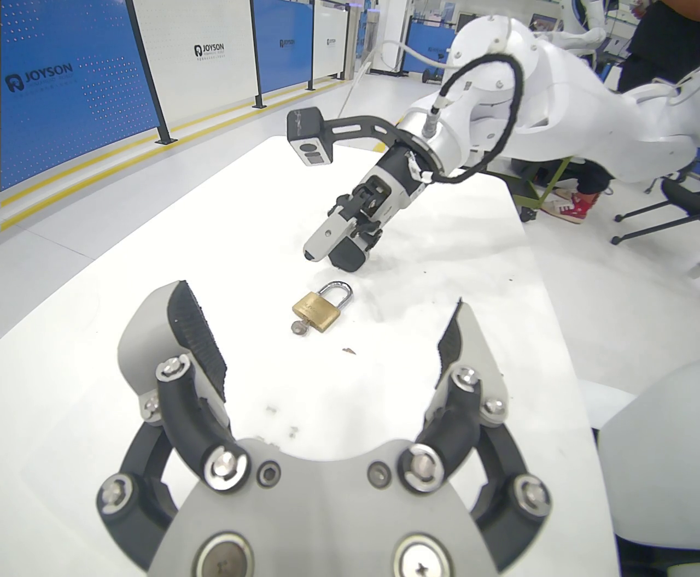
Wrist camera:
Depth to the point at column 202, row 76, please. Answer in meters. Tell me briefly.
Estimated at 2.22 m.
Please report the distance between the lens and the point at column 379, row 29. Answer in meters. Tell me briefly.
It's 3.97 m away.
what depth is the point at column 224, row 127 at
Answer in meters. Tell me briefly.
2.54 m from the camera.
I wonder if the point at column 273, row 33 is further away from the camera than the point at column 355, row 395.
Yes
I want to know how far the point at column 605, row 446 is from the camera. Answer in meters. Tell me briefly.
That's 0.28 m.
